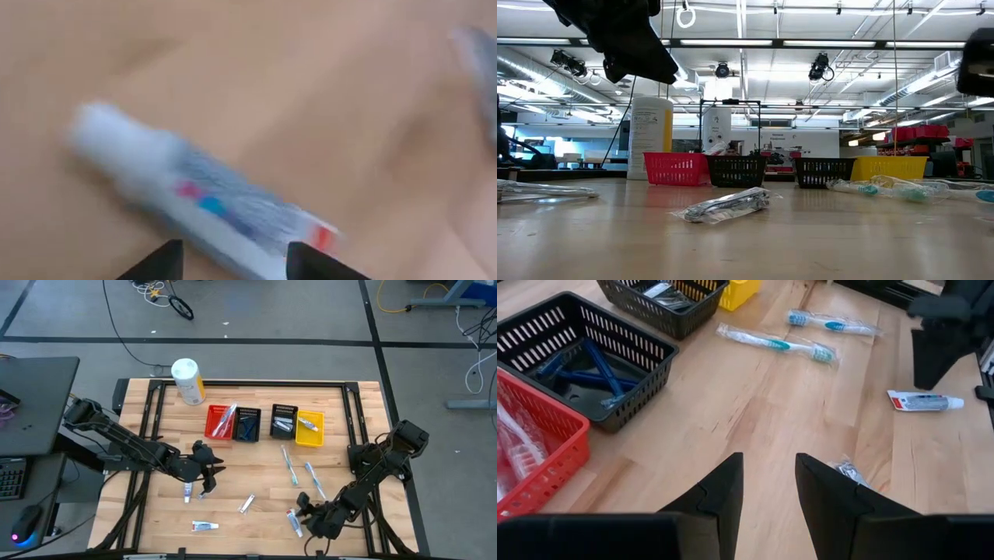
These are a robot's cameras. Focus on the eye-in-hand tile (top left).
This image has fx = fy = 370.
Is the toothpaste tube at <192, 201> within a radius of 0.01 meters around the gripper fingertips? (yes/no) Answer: no
